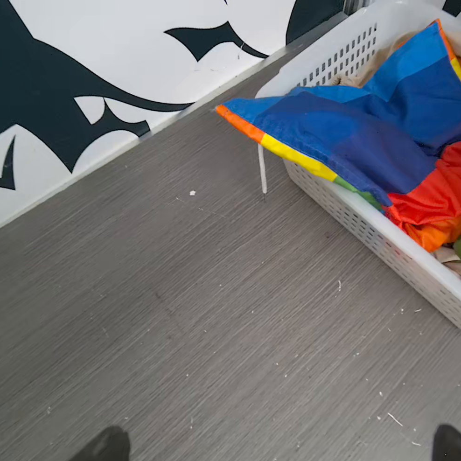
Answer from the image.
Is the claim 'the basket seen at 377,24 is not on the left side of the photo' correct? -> yes
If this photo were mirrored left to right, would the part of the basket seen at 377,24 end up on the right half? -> no
